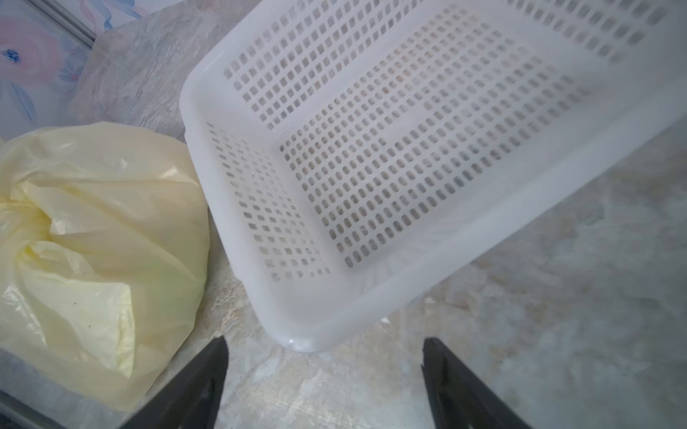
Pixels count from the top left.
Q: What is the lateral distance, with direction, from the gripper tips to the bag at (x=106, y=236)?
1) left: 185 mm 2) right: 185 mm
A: 1
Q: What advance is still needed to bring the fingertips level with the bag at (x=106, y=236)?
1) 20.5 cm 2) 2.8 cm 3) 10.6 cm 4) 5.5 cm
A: 3
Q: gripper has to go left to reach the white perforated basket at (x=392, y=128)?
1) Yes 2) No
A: 2
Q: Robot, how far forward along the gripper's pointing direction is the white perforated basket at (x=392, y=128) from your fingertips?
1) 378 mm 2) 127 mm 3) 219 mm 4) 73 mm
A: 3
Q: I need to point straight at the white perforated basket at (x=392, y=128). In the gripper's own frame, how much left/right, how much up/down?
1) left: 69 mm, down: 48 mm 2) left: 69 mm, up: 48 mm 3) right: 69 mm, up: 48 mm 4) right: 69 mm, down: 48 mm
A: 3
